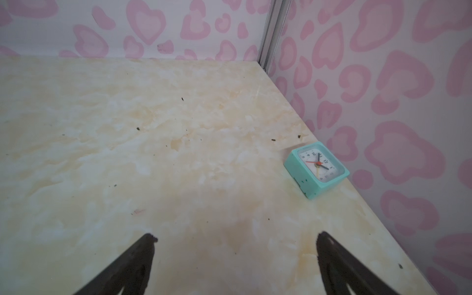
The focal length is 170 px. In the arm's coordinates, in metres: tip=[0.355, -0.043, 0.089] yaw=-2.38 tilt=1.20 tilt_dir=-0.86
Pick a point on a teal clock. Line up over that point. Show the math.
Teal clock: pixel (316, 168)
Spot straight below the gripper: (220, 267)
Offset right in the picture: about 0.123 m
Offset up in the picture: about 0.102 m
Picture right, in the arm's axes = (cos(yaw), sin(yaw)) = (cos(-2.38), sin(-2.38)) = (-0.724, -0.690)
Picture up, in the arm's axes = (-sin(yaw), cos(yaw)) = (0.690, -0.724)
Move = offset right * picture right + offset up * picture up = 0.123 * (-0.724, -0.690) + 0.102 * (0.690, -0.724) = (-0.019, -0.159) m
New position = tip + move = (0.355, -0.043) + (-0.019, -0.159) = (0.336, -0.202) m
Distance to move = sqrt((-0.019)^2 + (-0.159)^2) = 0.160 m
Lined up already (within 0.02 m)? 0.160 >= 0.02, so no
